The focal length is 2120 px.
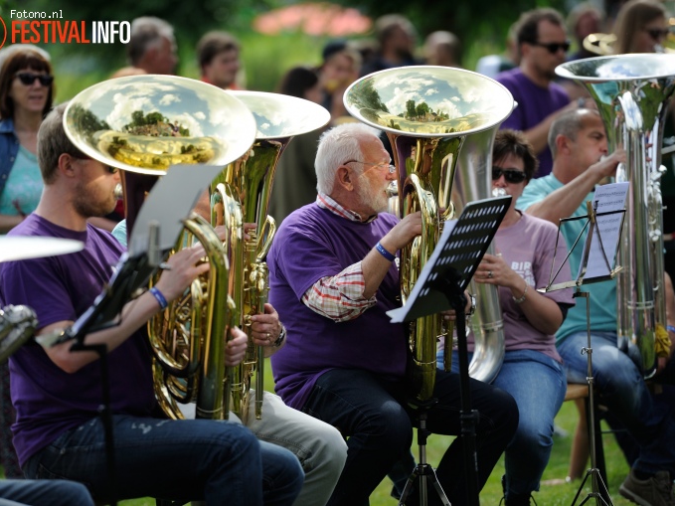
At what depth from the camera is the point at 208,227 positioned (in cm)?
652

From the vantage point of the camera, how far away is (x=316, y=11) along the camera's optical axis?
3516 cm

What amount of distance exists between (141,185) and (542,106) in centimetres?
728

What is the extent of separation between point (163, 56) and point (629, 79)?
4.80m

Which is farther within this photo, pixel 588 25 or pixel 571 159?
pixel 588 25

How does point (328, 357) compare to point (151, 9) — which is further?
point (151, 9)

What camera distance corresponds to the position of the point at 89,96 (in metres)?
6.77

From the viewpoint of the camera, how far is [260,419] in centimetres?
790

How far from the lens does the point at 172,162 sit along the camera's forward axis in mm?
6756

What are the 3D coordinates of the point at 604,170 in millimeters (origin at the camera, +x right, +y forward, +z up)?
(1241, 9848, 383)

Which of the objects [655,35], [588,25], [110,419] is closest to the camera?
[110,419]

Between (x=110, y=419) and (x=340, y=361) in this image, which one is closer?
(x=110, y=419)

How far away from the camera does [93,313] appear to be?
19.1 feet

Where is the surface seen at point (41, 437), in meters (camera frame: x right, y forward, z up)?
(-0.95, 6.79, -0.59)

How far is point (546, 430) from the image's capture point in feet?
29.3

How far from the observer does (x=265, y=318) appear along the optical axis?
302 inches

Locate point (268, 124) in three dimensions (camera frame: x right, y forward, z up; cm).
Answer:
(-27, 826, 50)

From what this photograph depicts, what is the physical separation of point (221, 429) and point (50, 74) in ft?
14.8

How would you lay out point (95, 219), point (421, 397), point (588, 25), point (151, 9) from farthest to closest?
point (151, 9) → point (588, 25) → point (95, 219) → point (421, 397)

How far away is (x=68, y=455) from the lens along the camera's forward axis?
6.74 m

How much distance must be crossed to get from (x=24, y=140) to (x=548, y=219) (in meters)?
2.78

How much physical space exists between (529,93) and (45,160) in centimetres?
704

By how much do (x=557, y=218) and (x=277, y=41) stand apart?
25879 mm
